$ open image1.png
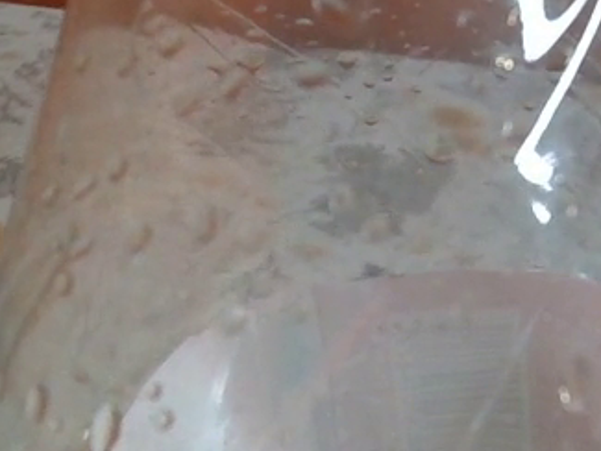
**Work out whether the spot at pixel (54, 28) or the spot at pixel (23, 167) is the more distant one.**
the spot at pixel (54, 28)

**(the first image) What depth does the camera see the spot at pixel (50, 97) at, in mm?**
477 millimetres

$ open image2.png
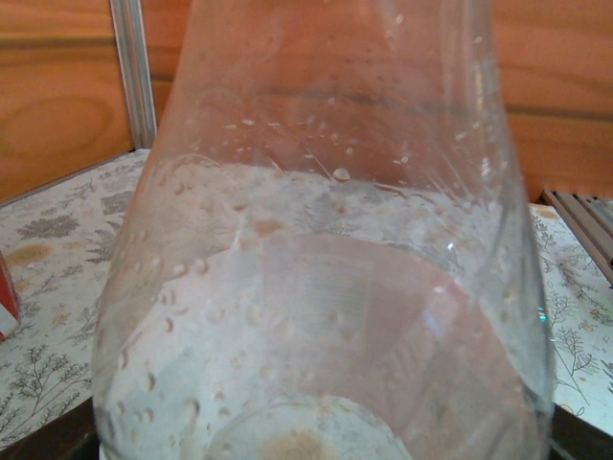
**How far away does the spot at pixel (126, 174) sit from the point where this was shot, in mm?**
582 millimetres

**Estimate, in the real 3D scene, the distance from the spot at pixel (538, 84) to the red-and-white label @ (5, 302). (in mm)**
673 millimetres

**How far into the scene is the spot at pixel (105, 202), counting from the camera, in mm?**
492 millimetres

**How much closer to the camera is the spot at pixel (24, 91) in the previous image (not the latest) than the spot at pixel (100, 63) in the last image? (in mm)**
98 millimetres

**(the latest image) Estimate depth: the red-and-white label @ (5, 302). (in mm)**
269 millimetres

